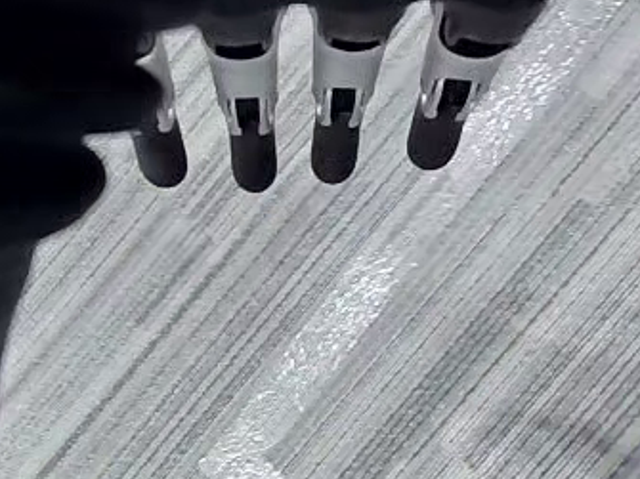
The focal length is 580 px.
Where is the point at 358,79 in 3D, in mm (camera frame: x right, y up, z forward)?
(9, 40, 148)

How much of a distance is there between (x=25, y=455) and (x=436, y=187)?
1.631 feet

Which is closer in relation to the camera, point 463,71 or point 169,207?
point 463,71

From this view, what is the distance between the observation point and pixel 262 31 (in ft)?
0.422

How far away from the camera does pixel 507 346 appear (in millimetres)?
519

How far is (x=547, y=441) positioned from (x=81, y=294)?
469mm

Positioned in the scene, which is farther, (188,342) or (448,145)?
(188,342)

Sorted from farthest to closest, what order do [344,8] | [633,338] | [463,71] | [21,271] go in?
[633,338]
[463,71]
[344,8]
[21,271]

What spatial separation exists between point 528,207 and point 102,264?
430 mm

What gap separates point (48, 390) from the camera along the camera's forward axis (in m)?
0.575

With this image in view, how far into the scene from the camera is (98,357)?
57.4cm

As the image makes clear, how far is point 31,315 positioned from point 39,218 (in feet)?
2.047

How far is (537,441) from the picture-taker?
1.627ft

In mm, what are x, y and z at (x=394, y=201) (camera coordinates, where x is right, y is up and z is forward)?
(70, 36, 572)

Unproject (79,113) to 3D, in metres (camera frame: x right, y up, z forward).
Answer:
(-0.026, 0.014, 0.060)

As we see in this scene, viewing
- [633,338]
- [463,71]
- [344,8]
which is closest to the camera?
[344,8]

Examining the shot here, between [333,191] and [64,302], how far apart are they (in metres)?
0.315

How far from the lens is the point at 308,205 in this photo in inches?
22.89

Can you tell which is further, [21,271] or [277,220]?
[277,220]

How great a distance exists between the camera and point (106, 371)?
0.568 m

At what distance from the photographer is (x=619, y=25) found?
0.583m

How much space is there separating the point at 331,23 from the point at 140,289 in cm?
51.2

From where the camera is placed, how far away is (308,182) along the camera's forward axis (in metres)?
0.588
